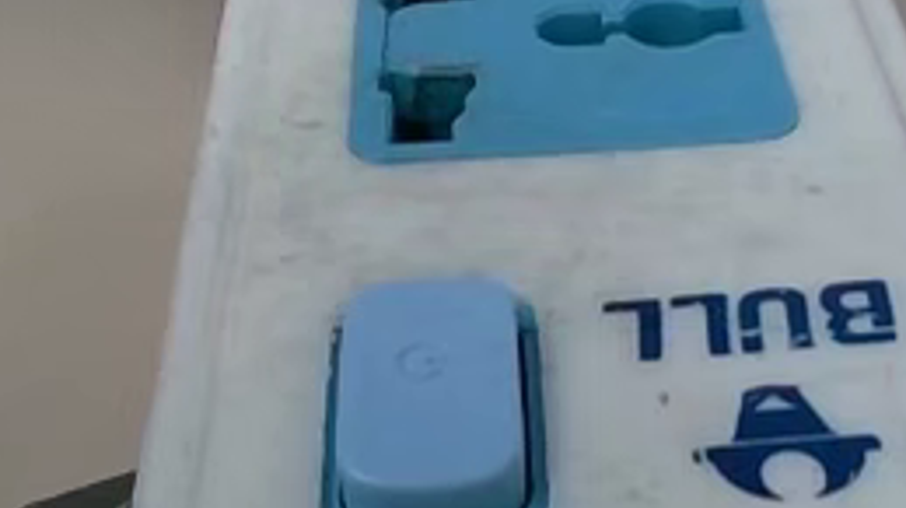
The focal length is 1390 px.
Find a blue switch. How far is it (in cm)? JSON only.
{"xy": [428, 397], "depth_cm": 7.6}
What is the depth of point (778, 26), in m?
0.107
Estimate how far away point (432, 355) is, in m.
0.078
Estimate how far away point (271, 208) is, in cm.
9.4
